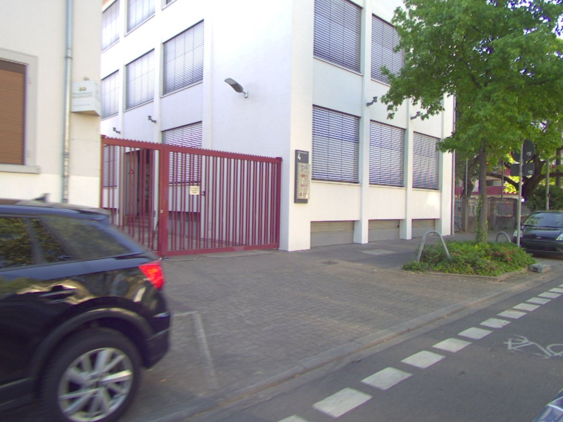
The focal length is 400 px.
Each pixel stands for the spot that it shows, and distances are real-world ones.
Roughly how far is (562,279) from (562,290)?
1.43 metres

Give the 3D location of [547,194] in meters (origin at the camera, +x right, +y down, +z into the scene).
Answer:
(18.32, -1.14, 30.36)

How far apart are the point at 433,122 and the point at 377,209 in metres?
5.55

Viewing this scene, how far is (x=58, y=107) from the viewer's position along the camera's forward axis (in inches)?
285

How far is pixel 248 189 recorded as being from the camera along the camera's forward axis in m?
13.1

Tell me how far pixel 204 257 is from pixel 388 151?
9103 millimetres

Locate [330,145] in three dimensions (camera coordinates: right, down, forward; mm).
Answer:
(1561, -2034, 13335)

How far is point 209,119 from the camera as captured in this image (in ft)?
47.5

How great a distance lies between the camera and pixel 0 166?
21.4 feet

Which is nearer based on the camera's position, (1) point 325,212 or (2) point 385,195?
(1) point 325,212

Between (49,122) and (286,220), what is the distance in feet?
22.4

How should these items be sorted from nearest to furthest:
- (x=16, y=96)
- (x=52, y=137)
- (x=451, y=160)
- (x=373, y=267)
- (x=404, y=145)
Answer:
(x=16, y=96) → (x=52, y=137) → (x=373, y=267) → (x=404, y=145) → (x=451, y=160)

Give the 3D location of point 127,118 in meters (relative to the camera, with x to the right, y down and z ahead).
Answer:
(-7.74, -4.45, 19.55)

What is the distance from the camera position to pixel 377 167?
15.4 meters

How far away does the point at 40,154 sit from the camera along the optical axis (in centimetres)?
704

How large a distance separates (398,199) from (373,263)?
679 cm

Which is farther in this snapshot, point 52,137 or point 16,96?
point 52,137

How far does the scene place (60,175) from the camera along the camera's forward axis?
23.9ft

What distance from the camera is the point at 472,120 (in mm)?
11901

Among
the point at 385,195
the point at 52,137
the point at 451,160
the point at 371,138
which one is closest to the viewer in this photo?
the point at 52,137

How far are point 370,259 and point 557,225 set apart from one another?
6848 millimetres

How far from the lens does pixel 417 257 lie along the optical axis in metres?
9.69

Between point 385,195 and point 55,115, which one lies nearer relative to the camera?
point 55,115
